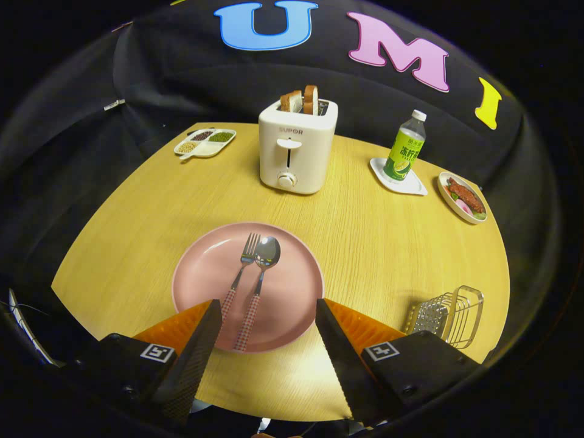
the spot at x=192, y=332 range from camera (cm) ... 8.4
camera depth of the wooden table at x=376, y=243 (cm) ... 31.8
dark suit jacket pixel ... No dark suit jacket visible
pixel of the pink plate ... x=205, y=280
